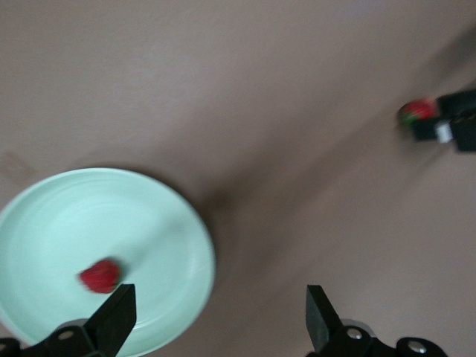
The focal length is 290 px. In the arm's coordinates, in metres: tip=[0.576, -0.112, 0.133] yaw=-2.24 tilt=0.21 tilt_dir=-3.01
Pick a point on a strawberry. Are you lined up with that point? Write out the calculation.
Strawberry: at (100, 278)
Where the gripper would land: (209, 211)
Offset right in the image ≈ -0.104 m
Offset up in the image ≈ -0.047 m
Image right, in the arm's axes = (cos(yaw), sin(yaw)) = (cos(-2.24), sin(-2.24)) = (-0.620, -0.784)
Image up, in the arm's axes = (-sin(yaw), cos(yaw)) = (0.784, -0.620)
Move = offset right × image right + offset up × image up = -0.104 × (-0.620, -0.784) + (-0.047) × (0.784, -0.620) = (0.028, 0.111) m
Target = tip + move = (0.576, -0.112) + (0.028, 0.111) = (0.604, -0.001) m
Distance to move = √(0.028² + 0.111²) = 0.114 m
Lined up (within 0.02 m)? 0.114 ≥ 0.02, so no
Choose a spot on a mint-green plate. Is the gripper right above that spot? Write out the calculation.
Mint-green plate: at (79, 217)
Where the gripper would land: (209, 211)
Offset right in the image ≈ -0.122 m
Offset up in the image ≈ 0.007 m (as if seen from straight overhead; perspective puts the point's pixel below the landing spot)
Image right, in the arm's axes = (cos(yaw), sin(yaw)) = (cos(-2.24), sin(-2.24)) = (-0.620, -0.784)
Image up, in the arm's axes = (-sin(yaw), cos(yaw)) = (0.784, -0.620)
Move = offset right × image right + offset up × image up = -0.122 × (-0.620, -0.784) + 0.007 × (0.784, -0.620) = (0.081, 0.091) m
Target = tip + move = (0.576, -0.112) + (0.081, 0.091) = (0.657, -0.021) m
Distance to move = √(0.081² + 0.091²) = 0.122 m
Lined up (within 0.02 m)? 0.122 ≥ 0.02, so no
